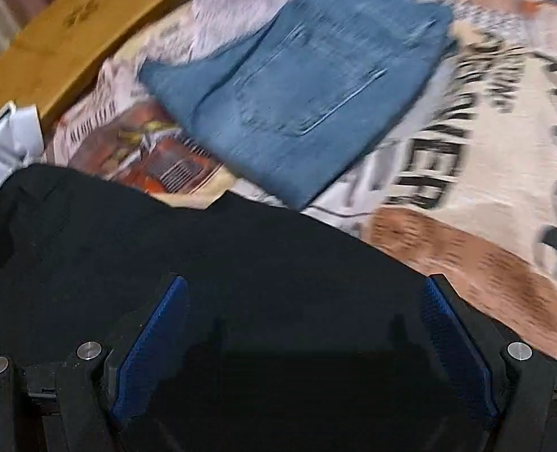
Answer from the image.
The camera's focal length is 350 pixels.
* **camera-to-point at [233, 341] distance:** 17 cm
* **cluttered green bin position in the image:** not in view
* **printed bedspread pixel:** [540, 155]
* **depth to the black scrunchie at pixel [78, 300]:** not found
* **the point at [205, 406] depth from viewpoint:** 15 cm
